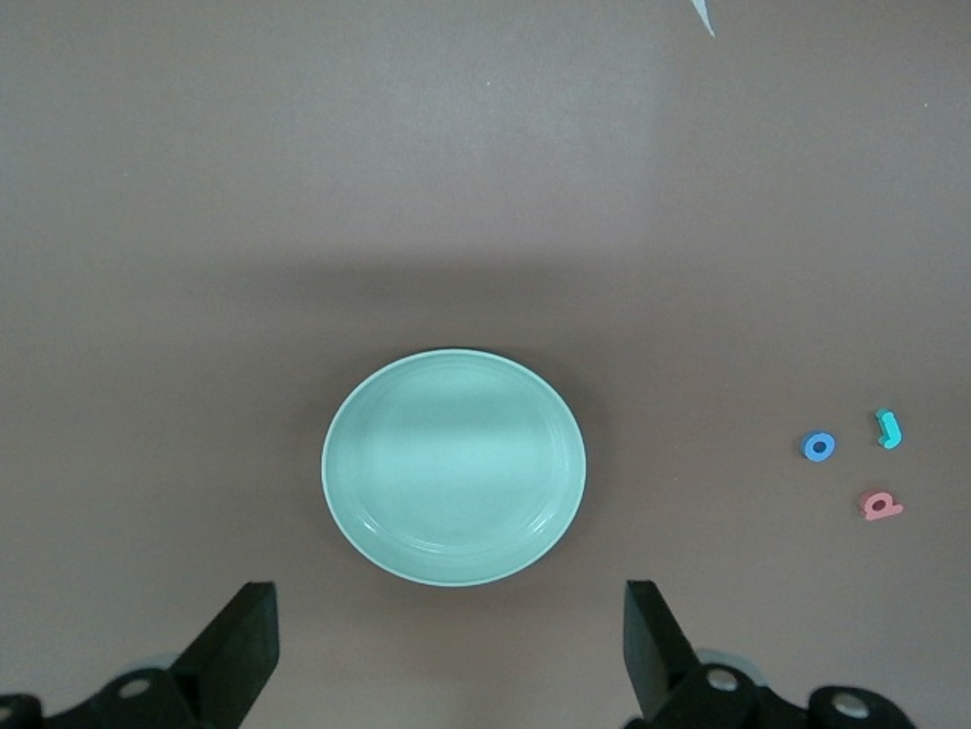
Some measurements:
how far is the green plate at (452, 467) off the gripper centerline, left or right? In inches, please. 0.8 to the left
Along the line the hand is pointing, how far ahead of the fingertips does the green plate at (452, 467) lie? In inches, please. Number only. 11.6
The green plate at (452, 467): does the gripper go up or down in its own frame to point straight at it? down
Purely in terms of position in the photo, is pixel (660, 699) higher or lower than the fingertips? lower
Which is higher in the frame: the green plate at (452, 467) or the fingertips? the green plate at (452, 467)
